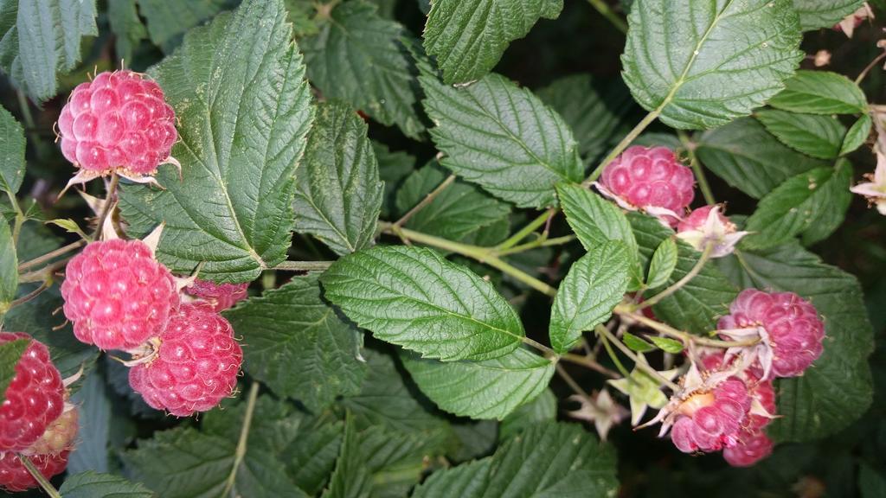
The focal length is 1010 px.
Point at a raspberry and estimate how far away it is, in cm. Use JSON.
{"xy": [117, 126], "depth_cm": 15.1}
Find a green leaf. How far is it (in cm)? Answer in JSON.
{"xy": [423, 303], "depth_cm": 16.4}
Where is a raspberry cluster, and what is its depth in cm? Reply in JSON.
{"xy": [155, 324], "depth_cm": 15.1}
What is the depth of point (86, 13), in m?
0.182
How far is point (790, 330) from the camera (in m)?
0.168
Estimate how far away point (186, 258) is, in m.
0.167
